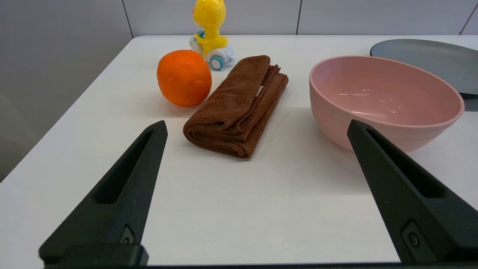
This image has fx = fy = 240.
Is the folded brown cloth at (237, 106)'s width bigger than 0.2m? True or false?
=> False.
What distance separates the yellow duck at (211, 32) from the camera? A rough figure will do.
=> Its depth is about 0.42m.
